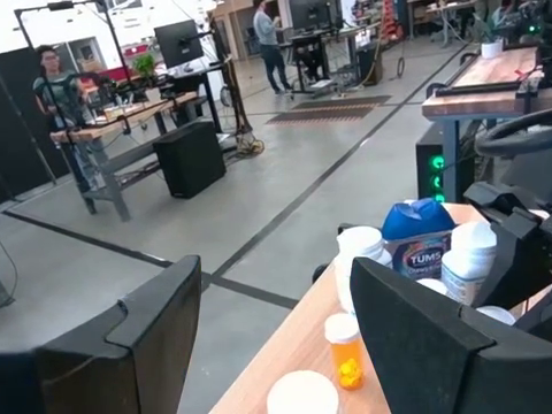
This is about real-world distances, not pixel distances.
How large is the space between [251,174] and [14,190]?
281.2cm

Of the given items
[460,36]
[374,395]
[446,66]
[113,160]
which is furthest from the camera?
[460,36]

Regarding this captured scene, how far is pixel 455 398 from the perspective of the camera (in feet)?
0.212

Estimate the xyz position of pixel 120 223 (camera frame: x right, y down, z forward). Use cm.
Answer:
(-138.4, 14.7, 320.9)

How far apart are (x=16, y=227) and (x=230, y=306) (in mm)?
2989

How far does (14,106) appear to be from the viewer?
13.031ft

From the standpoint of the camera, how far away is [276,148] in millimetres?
4136

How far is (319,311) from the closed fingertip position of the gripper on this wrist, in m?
0.305

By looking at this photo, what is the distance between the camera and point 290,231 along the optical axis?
253.0 centimetres

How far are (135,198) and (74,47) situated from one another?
179.2 centimetres

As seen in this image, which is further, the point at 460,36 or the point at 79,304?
the point at 460,36

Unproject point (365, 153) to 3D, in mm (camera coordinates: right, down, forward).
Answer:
(814, -493, 3506)

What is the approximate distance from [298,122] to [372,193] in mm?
2363

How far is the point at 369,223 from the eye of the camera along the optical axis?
7.968ft

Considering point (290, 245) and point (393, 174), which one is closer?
point (290, 245)

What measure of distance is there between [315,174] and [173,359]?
3.263 metres

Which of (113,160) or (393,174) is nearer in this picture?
(393,174)

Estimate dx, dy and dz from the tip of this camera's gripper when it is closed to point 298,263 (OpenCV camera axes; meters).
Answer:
(0.124, 0.311, 2.075)

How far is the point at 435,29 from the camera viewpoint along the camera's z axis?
6.736m

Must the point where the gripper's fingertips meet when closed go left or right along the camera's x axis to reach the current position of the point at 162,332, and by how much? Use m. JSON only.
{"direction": "left", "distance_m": 0.024}

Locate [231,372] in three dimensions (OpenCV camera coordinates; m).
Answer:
(-0.191, 0.704, 1.569)

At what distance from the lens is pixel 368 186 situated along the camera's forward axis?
9.504 feet

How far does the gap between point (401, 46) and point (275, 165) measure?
4.623m

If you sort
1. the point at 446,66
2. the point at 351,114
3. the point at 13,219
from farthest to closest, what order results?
the point at 446,66, the point at 351,114, the point at 13,219

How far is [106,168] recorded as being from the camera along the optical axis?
3.175 m

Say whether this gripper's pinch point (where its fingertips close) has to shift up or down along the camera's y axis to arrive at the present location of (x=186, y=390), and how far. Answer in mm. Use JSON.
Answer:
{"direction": "down", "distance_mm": 746}

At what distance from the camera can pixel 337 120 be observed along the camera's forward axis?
4.627m
